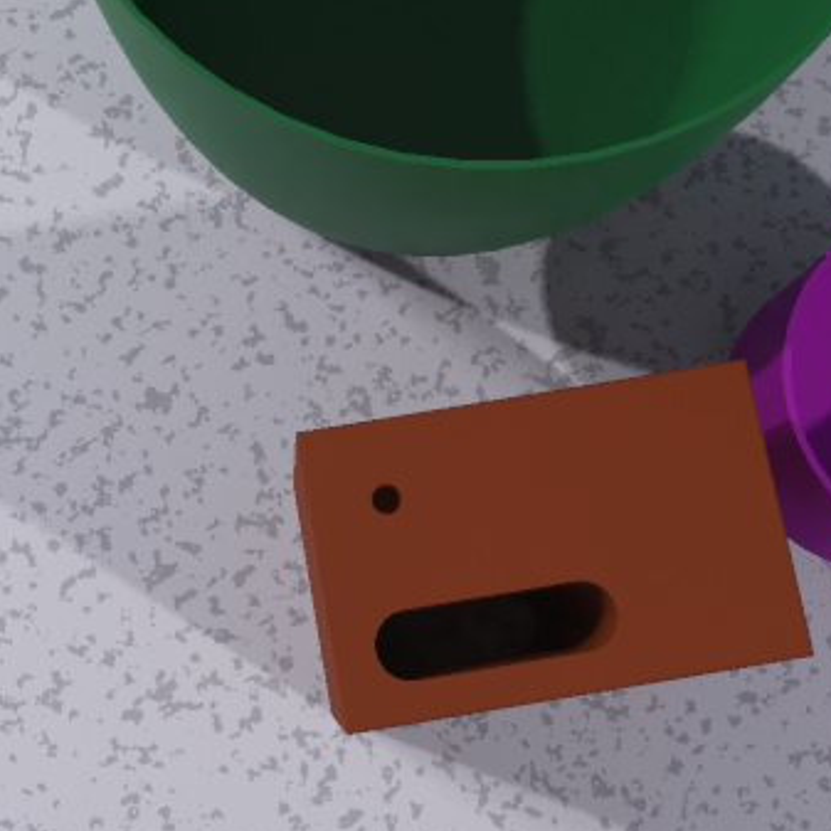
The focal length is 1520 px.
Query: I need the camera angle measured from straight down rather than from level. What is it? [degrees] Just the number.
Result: 10
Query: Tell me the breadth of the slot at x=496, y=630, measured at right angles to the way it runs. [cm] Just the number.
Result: 1.1
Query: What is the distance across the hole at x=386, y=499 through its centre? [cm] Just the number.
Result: 0.5
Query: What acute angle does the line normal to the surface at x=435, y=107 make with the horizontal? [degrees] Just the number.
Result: 90
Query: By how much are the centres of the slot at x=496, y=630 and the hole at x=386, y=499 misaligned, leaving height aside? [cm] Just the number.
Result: 2.6
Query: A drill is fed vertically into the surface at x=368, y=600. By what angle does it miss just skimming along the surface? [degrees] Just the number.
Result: 90
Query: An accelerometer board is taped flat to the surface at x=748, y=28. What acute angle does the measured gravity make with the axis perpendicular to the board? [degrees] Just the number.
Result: 80
